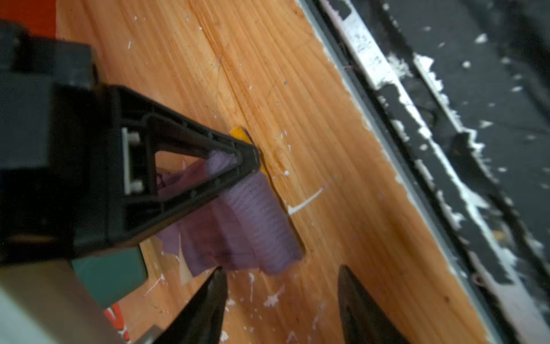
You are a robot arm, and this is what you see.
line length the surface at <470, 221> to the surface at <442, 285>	3.1 cm
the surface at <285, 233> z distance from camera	12.3 cm
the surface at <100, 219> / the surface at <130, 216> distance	0.9 cm
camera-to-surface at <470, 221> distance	8.2 cm
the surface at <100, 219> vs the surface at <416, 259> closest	The surface at <100, 219>
